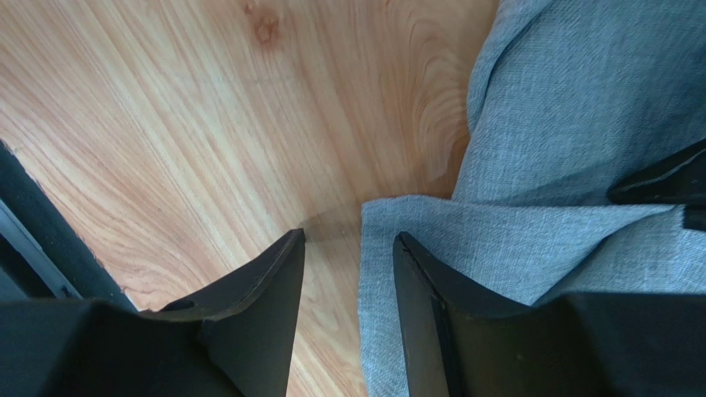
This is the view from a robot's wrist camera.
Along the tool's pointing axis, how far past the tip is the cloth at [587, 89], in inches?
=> ~0.8 in
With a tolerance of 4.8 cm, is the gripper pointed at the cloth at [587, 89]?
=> Nope
